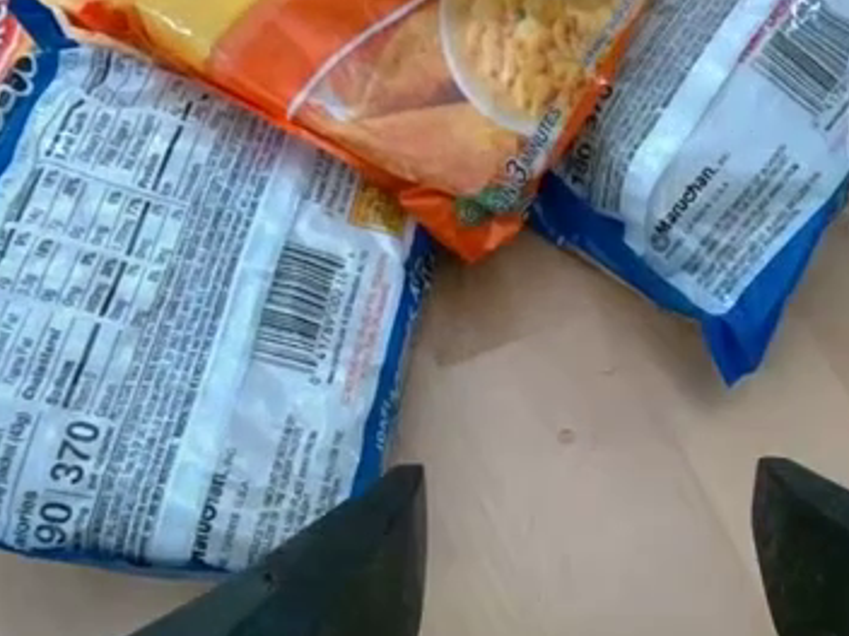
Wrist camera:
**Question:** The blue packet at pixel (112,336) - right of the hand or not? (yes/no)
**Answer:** No.

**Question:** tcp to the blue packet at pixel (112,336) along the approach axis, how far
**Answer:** 6.1 cm more.

